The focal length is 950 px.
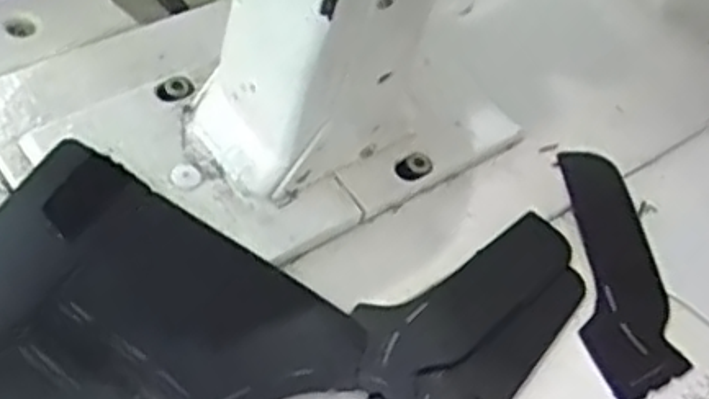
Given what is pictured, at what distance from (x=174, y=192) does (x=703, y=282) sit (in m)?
0.287

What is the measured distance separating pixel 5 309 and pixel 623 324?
24.3 cm

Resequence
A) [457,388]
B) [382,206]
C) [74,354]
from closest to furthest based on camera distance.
[74,354] → [457,388] → [382,206]

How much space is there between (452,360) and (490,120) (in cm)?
12.4

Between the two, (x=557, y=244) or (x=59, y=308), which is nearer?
(x=59, y=308)

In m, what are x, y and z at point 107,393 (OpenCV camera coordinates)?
(-0.085, 0.066, 0.325)

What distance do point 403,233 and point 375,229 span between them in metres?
0.013

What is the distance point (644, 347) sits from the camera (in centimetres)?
39.2

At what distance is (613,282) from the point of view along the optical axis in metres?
0.409

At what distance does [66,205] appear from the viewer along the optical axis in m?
0.354

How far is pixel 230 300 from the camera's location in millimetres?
351

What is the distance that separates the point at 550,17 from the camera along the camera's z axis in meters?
0.519

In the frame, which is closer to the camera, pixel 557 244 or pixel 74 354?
pixel 74 354

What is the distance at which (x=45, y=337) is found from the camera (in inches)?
13.05

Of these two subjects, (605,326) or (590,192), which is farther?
(590,192)

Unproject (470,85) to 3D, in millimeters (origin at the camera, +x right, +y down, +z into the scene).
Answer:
(56, -55, 462)

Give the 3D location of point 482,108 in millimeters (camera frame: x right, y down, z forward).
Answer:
(59, -42, 439)

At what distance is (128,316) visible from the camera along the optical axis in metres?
0.340

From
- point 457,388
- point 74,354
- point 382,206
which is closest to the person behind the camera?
point 74,354

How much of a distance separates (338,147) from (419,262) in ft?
0.194

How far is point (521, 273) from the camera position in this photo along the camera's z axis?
407mm

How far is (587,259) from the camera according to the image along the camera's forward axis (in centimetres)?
41.6

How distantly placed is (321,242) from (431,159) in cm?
6.8
